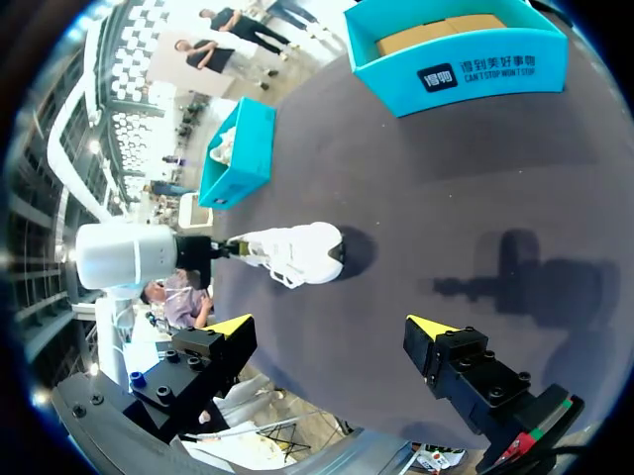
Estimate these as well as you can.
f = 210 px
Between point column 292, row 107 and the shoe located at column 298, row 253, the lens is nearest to the shoe located at column 298, row 253.
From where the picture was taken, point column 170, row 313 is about 1364 mm away.
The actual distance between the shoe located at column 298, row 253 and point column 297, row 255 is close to 4 mm.
